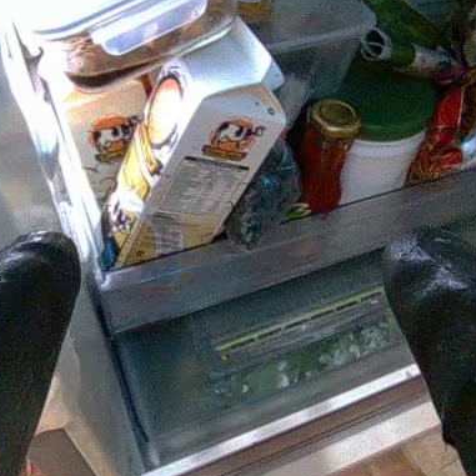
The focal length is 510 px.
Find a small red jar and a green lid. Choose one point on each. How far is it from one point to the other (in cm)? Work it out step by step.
Small red jar: at (326, 150), depth: about 39.1 cm
Green lid: at (386, 105), depth: about 41.0 cm
Offset across the image: about 6.6 cm
Depth offset = 41.0 - 39.1 = 1.9 cm
Straight-line distance = sqrt(offset across the image^2 + depth offset^2) = sqrt(6.6^2 + 1.9^2) = 6.9 cm
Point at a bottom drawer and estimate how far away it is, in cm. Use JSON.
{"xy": [300, 357], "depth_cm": 48.1}
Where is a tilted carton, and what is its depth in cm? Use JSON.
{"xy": [183, 163], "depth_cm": 33.3}
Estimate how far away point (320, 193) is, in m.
0.423
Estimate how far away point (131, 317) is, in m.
0.438
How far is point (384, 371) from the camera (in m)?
0.470
